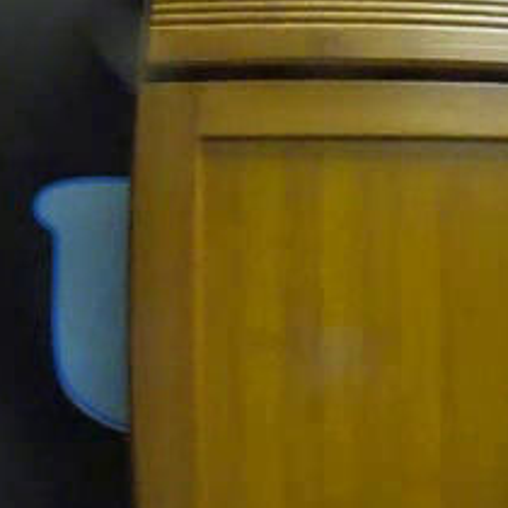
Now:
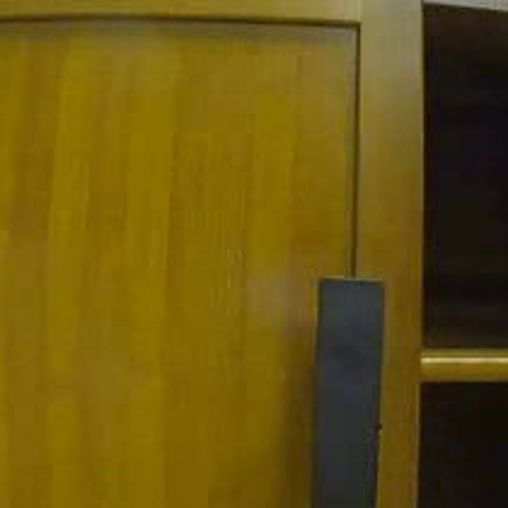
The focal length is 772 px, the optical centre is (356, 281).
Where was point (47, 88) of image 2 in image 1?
[304, 208]
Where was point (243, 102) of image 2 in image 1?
[503, 222]
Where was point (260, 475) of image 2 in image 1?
out of view
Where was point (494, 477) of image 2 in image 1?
out of view
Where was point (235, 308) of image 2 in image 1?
out of view
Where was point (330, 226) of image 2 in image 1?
out of view
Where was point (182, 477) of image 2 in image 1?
out of view
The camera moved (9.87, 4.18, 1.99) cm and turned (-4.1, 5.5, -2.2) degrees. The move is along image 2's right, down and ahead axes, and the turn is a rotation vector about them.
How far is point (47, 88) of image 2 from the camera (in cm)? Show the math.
In image 1: (304, 208)
Lens distortion: too large to triangulate
Depth by eye ≈ 36.5 cm
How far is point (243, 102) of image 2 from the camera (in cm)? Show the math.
In image 1: (503, 222)
Lens distortion: too large to triangulate
Depth by eye ≈ 38.4 cm
